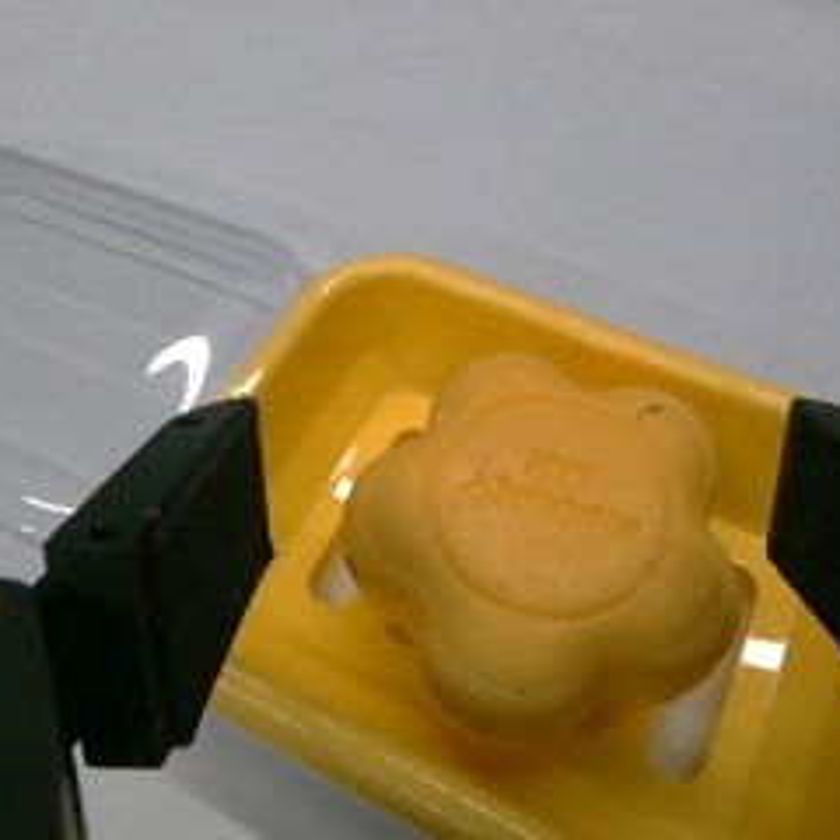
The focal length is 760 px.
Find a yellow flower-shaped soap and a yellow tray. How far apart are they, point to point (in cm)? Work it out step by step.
Yellow flower-shaped soap: pixel (533, 551), depth ~ 11.3 cm
Yellow tray: pixel (813, 775), depth ~ 12.3 cm
Difference in the image plane ~ 6.0 cm
Depth difference = 12.3 - 11.3 = 1.0 cm
Distance = sqrt(difference in the image plane**2 + depth difference**2) = sqrt(6.0**2 + 1.0**2) = 6.1 cm
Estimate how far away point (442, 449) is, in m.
0.123
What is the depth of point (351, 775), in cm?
10.9
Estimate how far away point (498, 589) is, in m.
0.110
